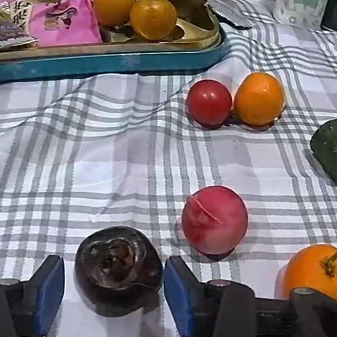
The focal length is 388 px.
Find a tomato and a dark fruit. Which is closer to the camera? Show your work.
Tomato: pixel (210, 102), depth ≈ 27.2 cm
Dark fruit: pixel (117, 271), depth ≈ 18.3 cm
Depths: 18.3 < 27.2
Closer: dark fruit
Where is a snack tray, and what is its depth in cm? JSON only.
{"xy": [61, 67], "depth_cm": 31.6}
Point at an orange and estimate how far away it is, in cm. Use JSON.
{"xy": [259, 98], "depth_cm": 26.7}
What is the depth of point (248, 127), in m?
0.284
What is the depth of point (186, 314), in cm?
10.2
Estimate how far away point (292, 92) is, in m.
0.315
